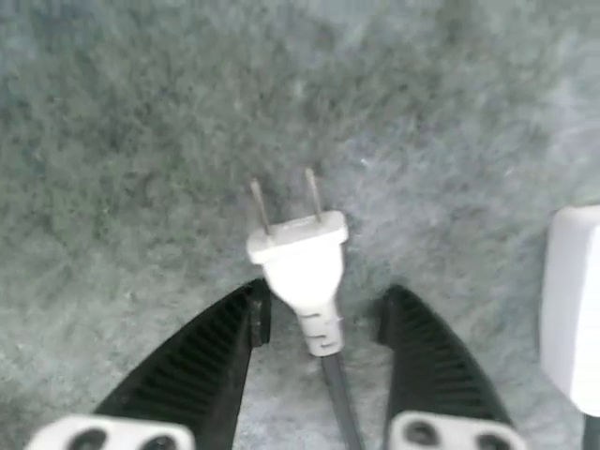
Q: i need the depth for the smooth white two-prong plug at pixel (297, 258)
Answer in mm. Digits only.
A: 111
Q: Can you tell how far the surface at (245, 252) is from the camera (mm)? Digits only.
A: 117
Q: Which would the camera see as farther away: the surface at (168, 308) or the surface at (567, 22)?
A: surface at (168, 308)
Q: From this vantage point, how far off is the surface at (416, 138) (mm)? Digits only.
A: 106
